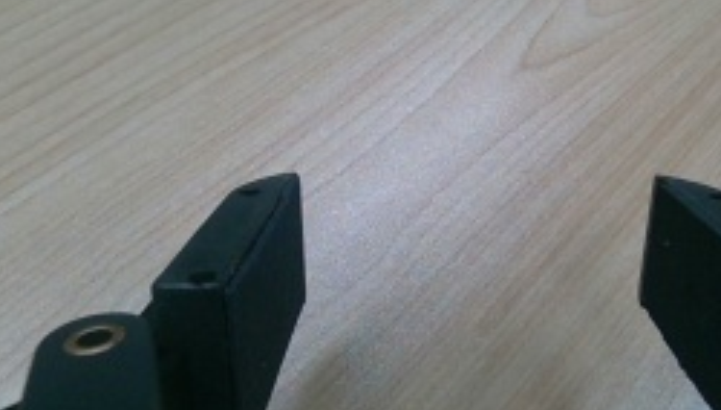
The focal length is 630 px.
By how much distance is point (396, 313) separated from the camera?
0.124 meters

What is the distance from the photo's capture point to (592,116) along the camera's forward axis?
0.495 ft

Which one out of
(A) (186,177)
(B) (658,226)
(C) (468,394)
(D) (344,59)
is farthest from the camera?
(D) (344,59)

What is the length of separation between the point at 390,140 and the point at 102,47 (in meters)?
0.078

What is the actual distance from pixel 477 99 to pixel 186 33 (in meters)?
0.077

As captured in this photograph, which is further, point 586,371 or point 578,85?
point 578,85

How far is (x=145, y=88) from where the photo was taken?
15.5 centimetres

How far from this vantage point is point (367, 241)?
132 mm

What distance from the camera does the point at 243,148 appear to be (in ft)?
0.476

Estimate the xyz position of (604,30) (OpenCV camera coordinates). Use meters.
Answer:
(0.068, -0.049, 0.168)

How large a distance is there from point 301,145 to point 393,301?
44 mm

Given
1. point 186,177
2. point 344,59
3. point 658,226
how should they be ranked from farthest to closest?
point 344,59, point 186,177, point 658,226

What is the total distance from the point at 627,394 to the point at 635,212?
0.042 meters

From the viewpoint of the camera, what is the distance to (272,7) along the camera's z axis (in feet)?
0.562

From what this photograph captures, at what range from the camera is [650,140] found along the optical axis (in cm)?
14.7

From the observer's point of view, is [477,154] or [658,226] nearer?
[658,226]

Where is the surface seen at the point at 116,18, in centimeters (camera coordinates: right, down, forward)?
(-6.3, -4.9, 16.8)

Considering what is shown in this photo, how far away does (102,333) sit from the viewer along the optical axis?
69 millimetres

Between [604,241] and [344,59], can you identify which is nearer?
[604,241]

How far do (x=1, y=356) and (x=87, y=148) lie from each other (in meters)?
0.047

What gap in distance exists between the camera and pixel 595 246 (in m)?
0.131

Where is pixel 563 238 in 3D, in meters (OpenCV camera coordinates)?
(0.044, 0.007, 0.132)

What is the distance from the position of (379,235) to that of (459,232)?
0.68 inches
